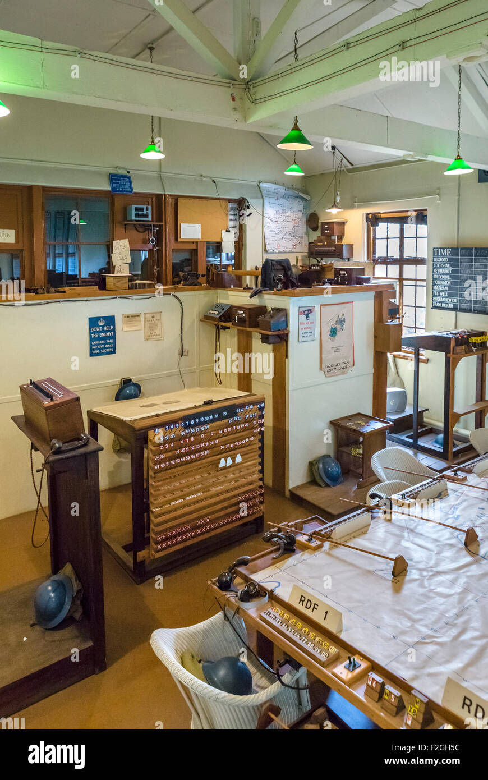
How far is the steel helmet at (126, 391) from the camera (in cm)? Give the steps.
Endpoints: (115, 393), (141, 393)
Actual size ≈ 23.5 cm
Size in the image = 141 − 115 = 26 px
Focal length ≈ 550 px
Depth = focal length × actual size / size in the image = 550 × 23.5 / 26 = 497.1 cm
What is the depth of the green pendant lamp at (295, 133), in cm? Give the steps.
Endpoints: (277, 146), (312, 146)
Actual size ≈ 26.0 cm
Size in the image = 312 − 277 = 35 px
Depth = focal length × actual size / size in the image = 550 × 26.0 / 35 = 408.6 cm
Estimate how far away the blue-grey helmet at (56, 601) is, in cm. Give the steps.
Endpoints: (60, 573), (46, 630)
Actual size ≈ 31.9 cm
Size in the image = √((60 − 46)² + (630 − 573)²) = 59 px
Depth = focal length × actual size / size in the image = 550 × 31.9 / 59 = 297.4 cm
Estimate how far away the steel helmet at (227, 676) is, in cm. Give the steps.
Endpoints: (203, 676), (252, 676)
Actual size ≈ 18.9 cm
Size in the image = 252 − 203 = 49 px
Depth = focal length × actual size / size in the image = 550 × 18.9 / 49 = 212.1 cm
